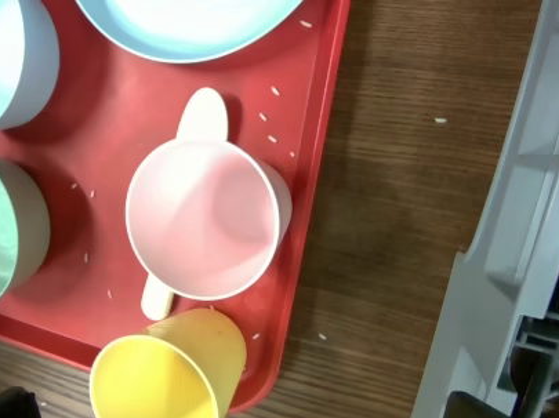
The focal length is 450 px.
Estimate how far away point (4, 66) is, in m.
0.326
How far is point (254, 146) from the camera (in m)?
0.277
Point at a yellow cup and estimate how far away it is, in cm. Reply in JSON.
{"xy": [164, 373], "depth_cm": 29.1}
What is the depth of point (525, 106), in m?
0.188
